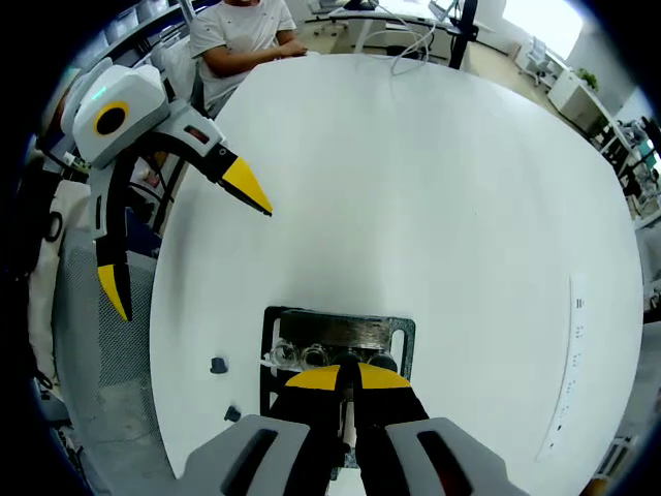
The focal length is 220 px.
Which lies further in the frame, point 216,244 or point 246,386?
point 216,244

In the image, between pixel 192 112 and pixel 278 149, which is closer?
pixel 192 112

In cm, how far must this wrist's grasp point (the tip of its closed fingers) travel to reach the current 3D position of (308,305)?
8.6

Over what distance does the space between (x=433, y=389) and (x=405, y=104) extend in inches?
14.69

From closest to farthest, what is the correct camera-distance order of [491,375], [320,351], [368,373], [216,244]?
[368,373]
[320,351]
[491,375]
[216,244]

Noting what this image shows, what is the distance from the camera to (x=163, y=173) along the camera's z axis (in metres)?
1.05

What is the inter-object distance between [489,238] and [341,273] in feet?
0.56

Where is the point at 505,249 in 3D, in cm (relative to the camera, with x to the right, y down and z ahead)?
(18.9, -1.5, 20.1)

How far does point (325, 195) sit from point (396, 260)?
0.10 metres

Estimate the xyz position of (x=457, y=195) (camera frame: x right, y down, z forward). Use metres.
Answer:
(0.133, -0.077, 0.219)

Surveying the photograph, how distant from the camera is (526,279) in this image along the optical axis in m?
0.19

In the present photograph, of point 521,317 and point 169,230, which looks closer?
point 521,317

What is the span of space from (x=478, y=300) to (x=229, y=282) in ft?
0.85

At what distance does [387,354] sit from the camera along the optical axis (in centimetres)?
13.8

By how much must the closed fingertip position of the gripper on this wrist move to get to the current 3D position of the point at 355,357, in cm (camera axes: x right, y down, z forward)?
(0.5, -0.2, 0.4)

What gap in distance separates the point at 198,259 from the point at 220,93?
773 millimetres

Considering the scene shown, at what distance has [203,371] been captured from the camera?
0.19m

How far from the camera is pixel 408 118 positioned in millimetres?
252

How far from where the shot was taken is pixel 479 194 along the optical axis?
219 mm

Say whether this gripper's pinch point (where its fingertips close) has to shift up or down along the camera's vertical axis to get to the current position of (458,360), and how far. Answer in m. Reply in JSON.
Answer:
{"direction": "down", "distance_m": 0.035}

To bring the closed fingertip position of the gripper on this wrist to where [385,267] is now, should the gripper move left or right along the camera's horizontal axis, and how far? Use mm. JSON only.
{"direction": "right", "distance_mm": 38}

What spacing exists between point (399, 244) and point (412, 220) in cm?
3.1

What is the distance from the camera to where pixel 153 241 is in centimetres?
29.9

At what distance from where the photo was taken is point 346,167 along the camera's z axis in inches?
9.22

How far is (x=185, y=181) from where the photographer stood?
0.822ft

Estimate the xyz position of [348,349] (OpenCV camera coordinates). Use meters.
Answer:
(0.005, 0.061, 0.144)

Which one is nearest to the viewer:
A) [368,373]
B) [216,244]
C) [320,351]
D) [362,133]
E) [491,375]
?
[368,373]
